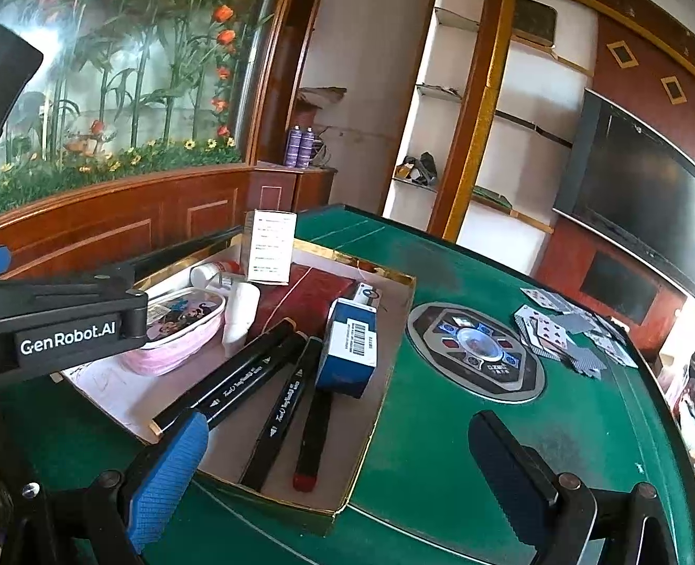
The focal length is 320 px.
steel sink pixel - Not in view
blue-and-white box pixel - x=351, y=348
camera-to-green felt desk at x=448, y=460 distance - 8.1 inches
